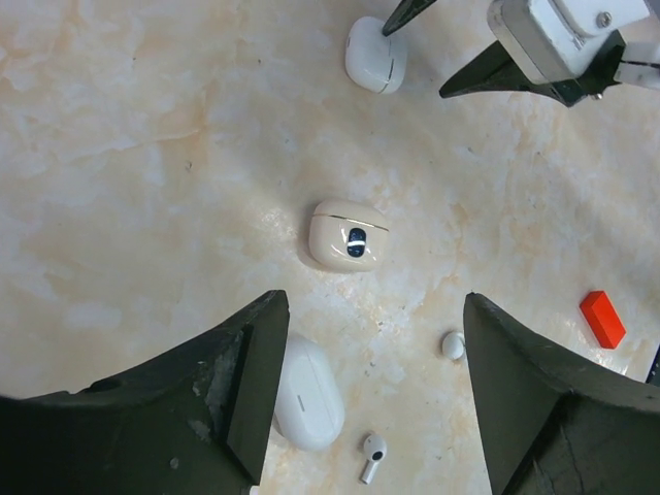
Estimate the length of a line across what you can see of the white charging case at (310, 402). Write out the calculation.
Actual span: about 5.7 cm
Edges: (303, 449), (320, 349)
Span in pixels = sqrt((320 - 303)^2 + (449 - 349)^2) = 101 px
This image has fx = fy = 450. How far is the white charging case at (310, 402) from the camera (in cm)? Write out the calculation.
Distance from the camera = focal length * actual span / span in pixels = 450 * 5.7 / 101 = 25.4 cm
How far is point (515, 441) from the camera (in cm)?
9.3
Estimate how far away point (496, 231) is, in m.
0.377
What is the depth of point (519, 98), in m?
0.410
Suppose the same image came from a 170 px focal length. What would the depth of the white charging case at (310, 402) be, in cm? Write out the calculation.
Distance from the camera = focal length * actual span / span in pixels = 170 * 5.7 / 101 = 9.6 cm
